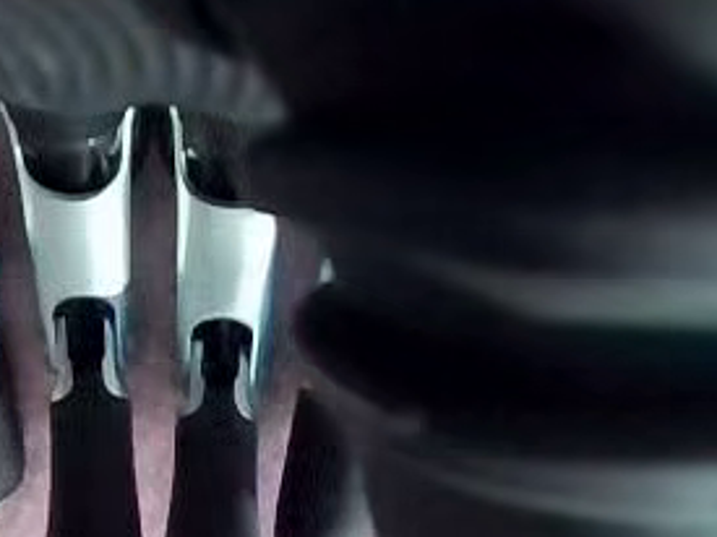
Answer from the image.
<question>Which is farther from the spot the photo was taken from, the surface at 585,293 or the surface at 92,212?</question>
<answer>The surface at 92,212</answer>
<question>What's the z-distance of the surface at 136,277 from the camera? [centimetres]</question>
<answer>Approx. 13.4 centimeters</answer>
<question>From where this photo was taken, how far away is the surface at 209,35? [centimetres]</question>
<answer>Approx. 7.0 centimeters</answer>
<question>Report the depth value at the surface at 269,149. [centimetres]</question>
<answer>Approx. 6.9 centimeters</answer>
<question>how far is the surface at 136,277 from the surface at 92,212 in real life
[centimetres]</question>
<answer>Approx. 1.5 centimeters</answer>
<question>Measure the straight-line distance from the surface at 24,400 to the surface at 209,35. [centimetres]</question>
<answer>Approx. 8.9 centimeters</answer>
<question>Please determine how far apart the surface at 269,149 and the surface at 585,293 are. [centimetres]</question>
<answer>Approx. 2.7 centimeters</answer>
